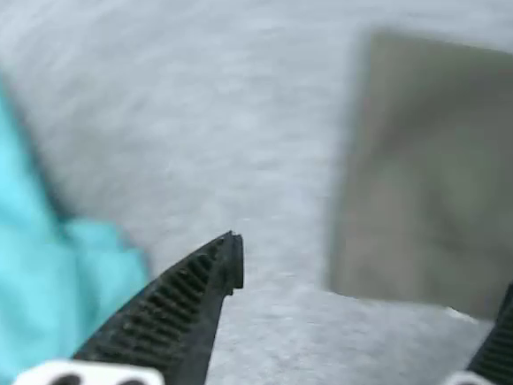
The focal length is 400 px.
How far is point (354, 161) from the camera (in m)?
0.24
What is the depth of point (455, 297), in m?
0.26
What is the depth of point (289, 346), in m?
0.27
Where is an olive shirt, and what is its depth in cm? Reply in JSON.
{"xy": [440, 173], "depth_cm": 24.5}
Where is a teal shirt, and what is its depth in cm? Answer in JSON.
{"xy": [42, 277], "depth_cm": 24.9}
